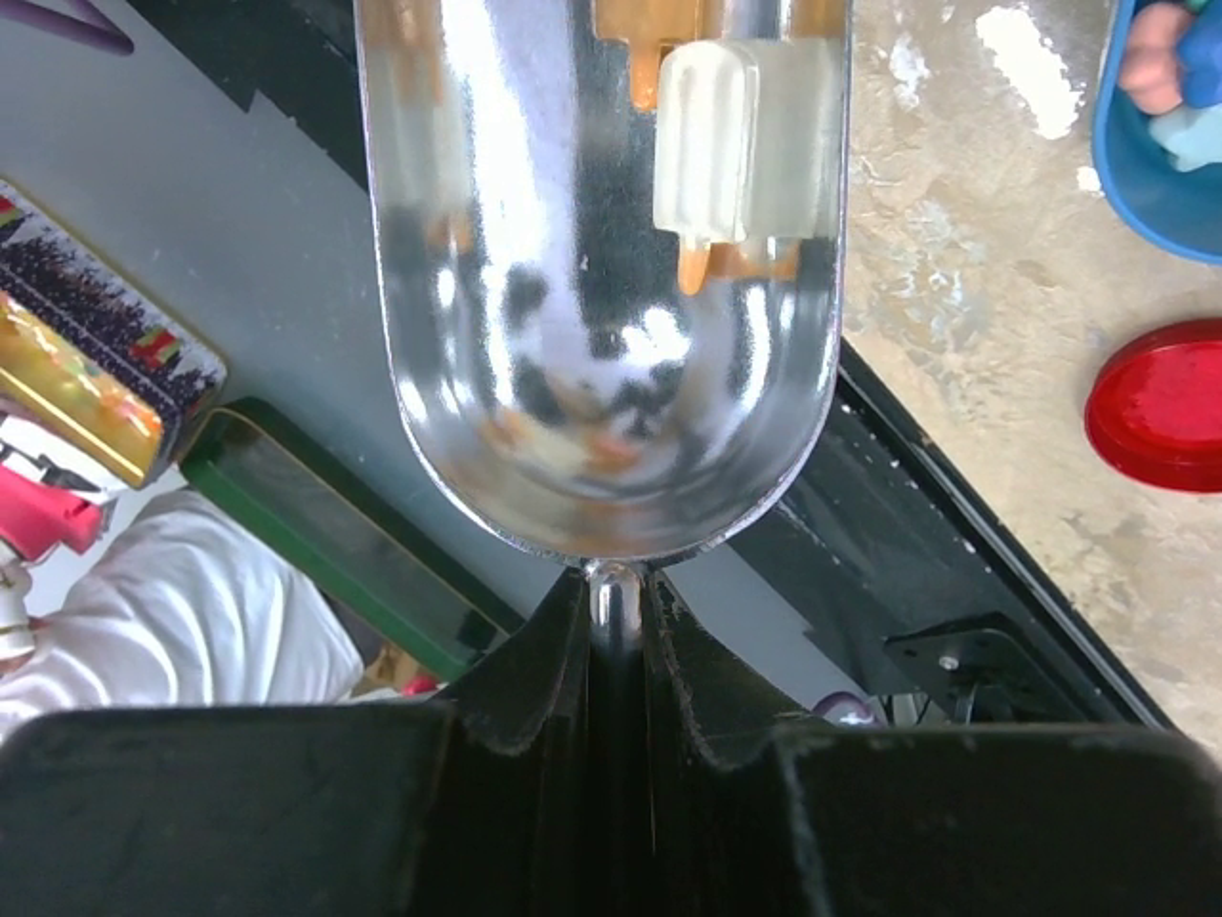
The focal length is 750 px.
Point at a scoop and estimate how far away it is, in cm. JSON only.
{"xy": [613, 419], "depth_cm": 11.5}
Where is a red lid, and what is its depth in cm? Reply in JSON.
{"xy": [1156, 400], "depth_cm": 24.6}
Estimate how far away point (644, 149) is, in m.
0.100
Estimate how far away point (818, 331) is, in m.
0.112
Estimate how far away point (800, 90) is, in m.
0.099
